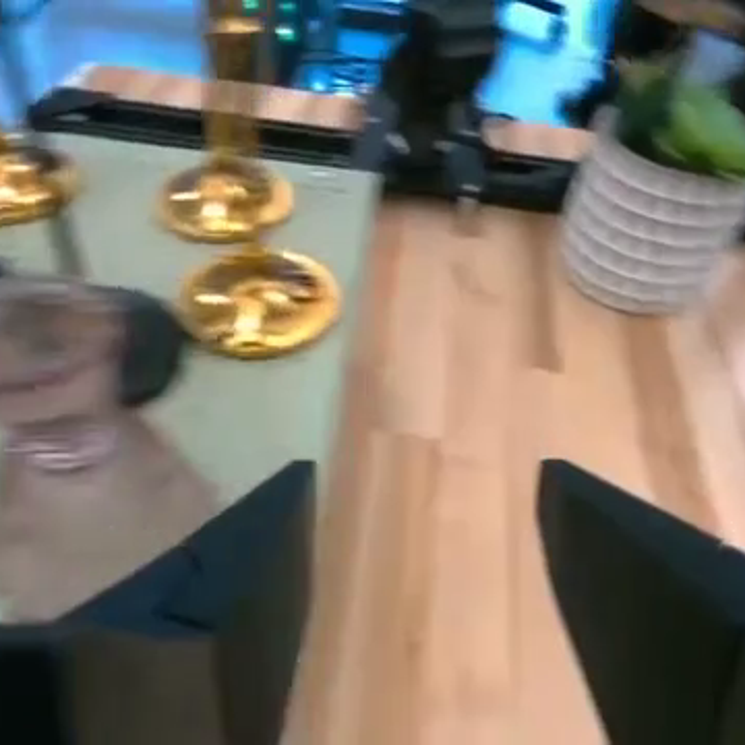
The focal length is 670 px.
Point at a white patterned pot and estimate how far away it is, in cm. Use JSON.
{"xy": [652, 216], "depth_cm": 49.4}
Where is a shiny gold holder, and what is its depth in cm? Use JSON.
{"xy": [263, 301], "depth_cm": 28.0}
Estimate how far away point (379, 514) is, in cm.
40.7
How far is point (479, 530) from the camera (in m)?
0.405
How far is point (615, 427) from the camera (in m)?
0.471
